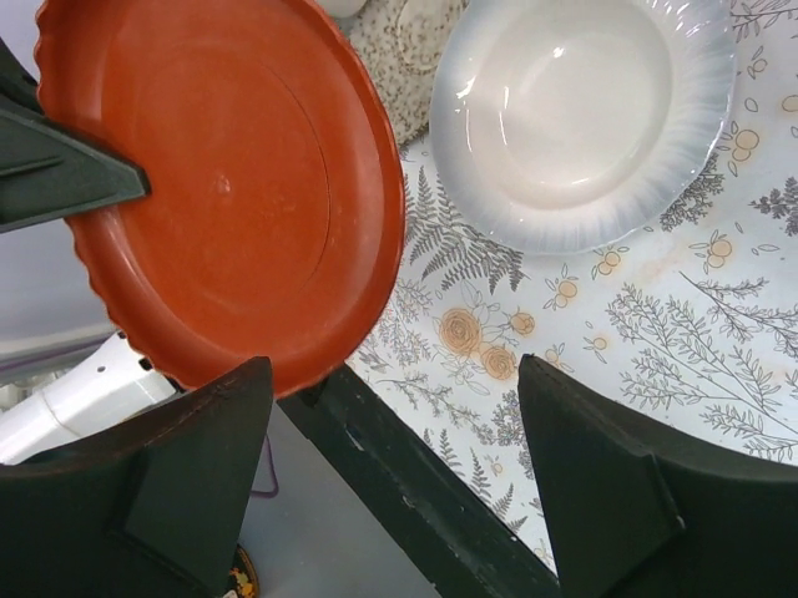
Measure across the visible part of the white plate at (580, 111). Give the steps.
Actual span ≈ 17.7 cm
Opposite edges: (430, 127), (721, 127)
Span in the image = 721 - 430 = 291 px
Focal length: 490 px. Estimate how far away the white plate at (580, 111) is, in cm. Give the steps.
Distance = focal length * actual span / span in the image = 490 * 17.7 / 291 = 29.8 cm
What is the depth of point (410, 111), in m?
0.39
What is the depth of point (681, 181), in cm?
25.7
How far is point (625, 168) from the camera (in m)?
0.29
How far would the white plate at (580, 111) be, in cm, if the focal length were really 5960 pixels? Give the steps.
Distance = focal length * actual span / span in the image = 5960 * 17.7 / 291 = 362.5 cm
